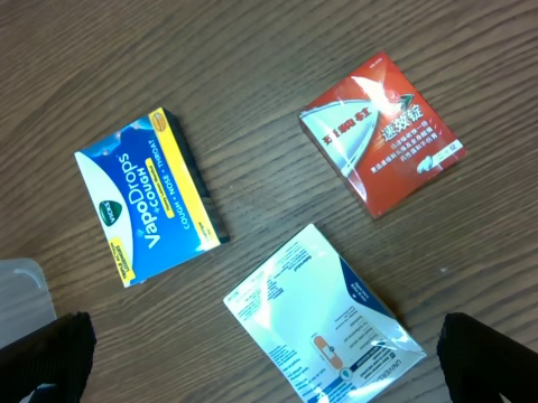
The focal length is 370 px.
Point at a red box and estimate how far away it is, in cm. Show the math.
Position in the image: (385, 140)
Endpoints: (339, 83), (422, 185)
Apparent size = √((422 - 339)² + (185 - 83)²) = 132 px
Actual size ≈ 8.7 cm
Distance from the camera = focal length × actual size / apparent size = 370 × 8.7 / 132 = 24.4 cm
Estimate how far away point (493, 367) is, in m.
0.072
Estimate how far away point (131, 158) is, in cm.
27.1
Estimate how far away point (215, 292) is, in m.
0.283
